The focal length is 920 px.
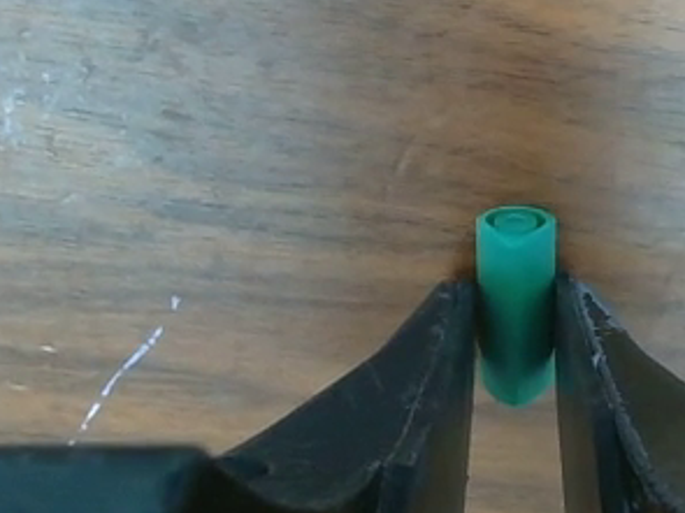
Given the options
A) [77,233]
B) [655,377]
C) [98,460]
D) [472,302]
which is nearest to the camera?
[98,460]

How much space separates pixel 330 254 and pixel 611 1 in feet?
0.196

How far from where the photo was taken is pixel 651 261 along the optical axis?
14.3 centimetres

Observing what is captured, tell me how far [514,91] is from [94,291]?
0.077m

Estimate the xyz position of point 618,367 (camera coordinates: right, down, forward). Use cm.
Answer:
(3.1, 1.3, 9.9)

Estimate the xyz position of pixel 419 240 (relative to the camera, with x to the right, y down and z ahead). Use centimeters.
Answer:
(1.2, -0.3, 14.7)

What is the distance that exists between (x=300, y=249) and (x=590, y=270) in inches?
1.85

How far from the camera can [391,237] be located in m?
0.148

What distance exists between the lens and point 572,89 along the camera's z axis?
0.432ft

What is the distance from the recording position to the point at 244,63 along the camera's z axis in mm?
138

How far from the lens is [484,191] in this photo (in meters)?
0.142

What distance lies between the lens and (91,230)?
156 mm

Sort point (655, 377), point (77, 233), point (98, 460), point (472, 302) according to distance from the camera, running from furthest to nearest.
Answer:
point (77, 233)
point (472, 302)
point (655, 377)
point (98, 460)

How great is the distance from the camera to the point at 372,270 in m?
0.151

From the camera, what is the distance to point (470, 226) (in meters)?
0.145

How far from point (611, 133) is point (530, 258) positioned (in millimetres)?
23

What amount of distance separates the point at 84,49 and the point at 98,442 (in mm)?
73

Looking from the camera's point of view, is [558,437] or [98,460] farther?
[558,437]

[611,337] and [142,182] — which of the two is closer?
[611,337]

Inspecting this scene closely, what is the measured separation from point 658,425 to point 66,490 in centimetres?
6.1

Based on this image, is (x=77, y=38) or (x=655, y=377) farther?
(x=77, y=38)

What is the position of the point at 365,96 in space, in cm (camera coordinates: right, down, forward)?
(0.4, -2.4, 13.7)

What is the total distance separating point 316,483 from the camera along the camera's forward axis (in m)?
0.072
